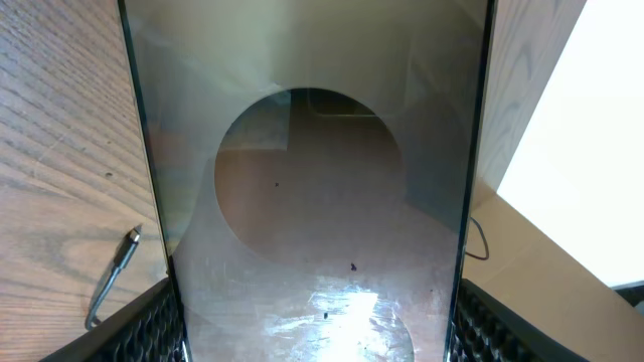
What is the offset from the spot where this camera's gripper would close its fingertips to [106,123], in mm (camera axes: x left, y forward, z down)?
(117, 80, -65)

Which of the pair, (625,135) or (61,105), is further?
(625,135)

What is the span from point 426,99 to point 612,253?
36.41 inches

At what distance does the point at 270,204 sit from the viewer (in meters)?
0.08

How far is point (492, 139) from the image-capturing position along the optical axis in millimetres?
606

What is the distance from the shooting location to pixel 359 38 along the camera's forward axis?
67mm

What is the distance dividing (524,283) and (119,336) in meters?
1.02

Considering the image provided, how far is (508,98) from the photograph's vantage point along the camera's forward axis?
1.634 ft

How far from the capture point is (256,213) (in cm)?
7.9

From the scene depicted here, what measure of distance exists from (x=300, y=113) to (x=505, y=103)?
1.761 feet

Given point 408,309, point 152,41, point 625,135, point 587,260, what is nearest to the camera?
point 152,41

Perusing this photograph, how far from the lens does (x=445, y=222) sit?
8.0cm

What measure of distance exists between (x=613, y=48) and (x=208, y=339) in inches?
22.94

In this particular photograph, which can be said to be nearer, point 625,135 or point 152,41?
point 152,41

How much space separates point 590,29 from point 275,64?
55.7cm

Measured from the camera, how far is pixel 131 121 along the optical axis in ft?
0.60

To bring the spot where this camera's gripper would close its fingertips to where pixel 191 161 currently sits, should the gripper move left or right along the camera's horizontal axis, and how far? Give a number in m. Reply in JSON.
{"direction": "left", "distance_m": 0.030}

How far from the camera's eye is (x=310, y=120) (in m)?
0.07

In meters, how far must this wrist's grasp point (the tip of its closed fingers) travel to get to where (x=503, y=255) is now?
0.98

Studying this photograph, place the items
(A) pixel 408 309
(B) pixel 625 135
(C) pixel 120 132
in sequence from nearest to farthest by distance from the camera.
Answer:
(A) pixel 408 309, (C) pixel 120 132, (B) pixel 625 135

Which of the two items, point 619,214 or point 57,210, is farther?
point 619,214

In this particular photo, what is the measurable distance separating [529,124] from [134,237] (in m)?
0.74

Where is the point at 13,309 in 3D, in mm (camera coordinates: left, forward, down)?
(223, 232, 92)

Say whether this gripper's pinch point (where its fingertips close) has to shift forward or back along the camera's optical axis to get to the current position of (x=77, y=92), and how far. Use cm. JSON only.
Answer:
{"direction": "forward", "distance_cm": 6.1}

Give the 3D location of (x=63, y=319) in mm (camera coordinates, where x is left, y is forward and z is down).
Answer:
(219, 271, 115)

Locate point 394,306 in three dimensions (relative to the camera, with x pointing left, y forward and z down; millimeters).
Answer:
(-19, 87, 33)

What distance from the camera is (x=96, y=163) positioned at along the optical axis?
0.619 ft
